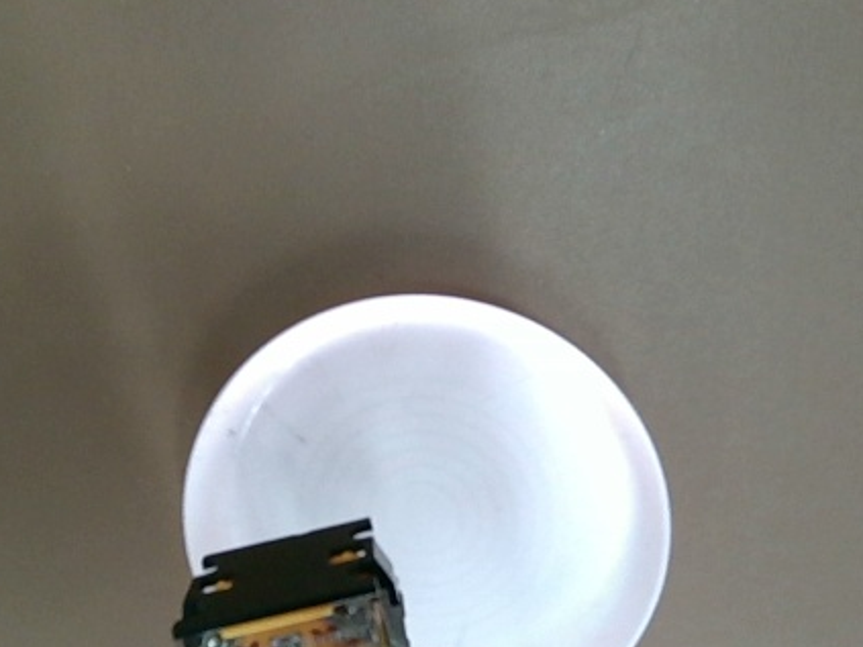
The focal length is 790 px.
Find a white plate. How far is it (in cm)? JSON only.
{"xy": [429, 415], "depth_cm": 30.2}
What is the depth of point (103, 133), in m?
0.292
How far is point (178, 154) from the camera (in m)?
0.291
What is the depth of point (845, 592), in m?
0.305
